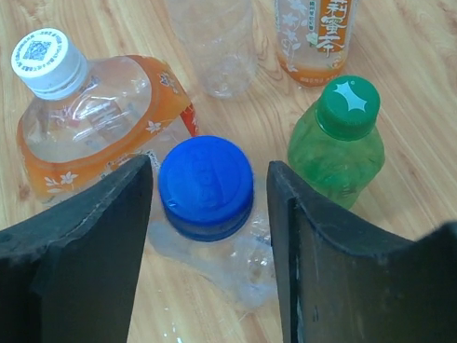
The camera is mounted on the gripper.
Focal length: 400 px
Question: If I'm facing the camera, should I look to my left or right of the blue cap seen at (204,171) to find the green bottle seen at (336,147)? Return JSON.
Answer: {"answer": "left"}

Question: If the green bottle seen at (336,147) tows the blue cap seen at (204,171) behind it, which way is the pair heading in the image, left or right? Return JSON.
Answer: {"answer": "right"}

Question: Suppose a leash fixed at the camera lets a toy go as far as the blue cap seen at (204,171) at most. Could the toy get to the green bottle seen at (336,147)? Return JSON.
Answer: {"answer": "no"}

